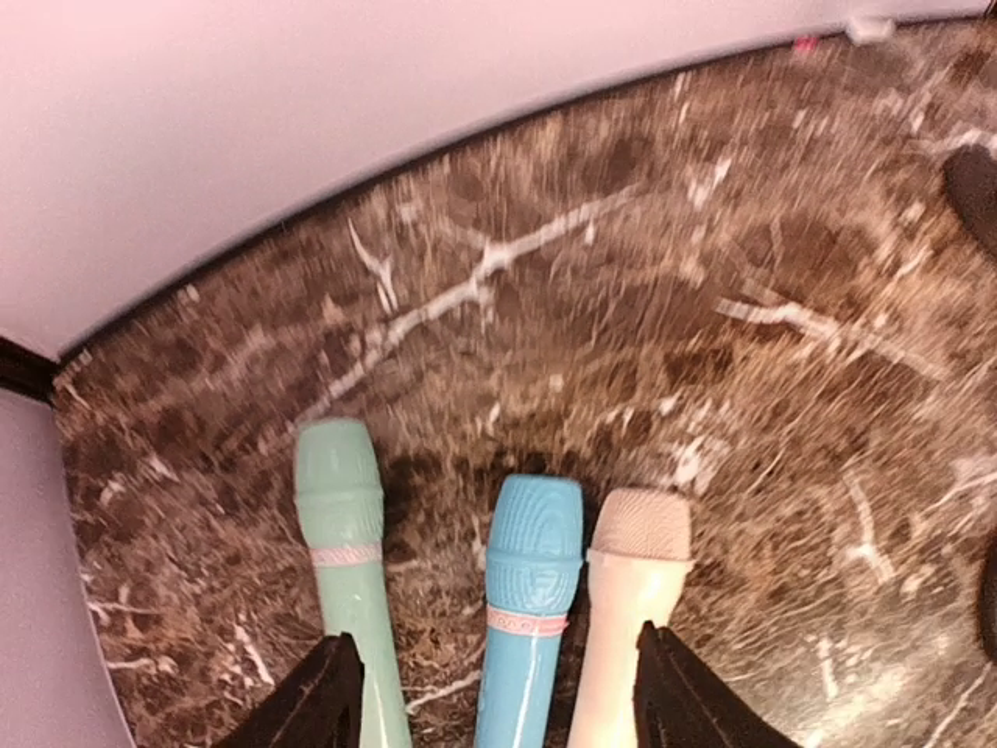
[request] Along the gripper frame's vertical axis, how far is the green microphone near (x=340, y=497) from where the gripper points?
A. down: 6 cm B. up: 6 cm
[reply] A
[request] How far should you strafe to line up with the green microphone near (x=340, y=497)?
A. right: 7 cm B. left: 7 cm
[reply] B
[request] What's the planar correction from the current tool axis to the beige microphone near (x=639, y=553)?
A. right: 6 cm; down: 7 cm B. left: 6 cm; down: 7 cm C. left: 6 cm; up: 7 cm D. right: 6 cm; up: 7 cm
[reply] A
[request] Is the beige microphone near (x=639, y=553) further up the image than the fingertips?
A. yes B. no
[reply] A
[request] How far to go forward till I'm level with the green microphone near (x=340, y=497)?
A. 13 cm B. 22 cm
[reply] A
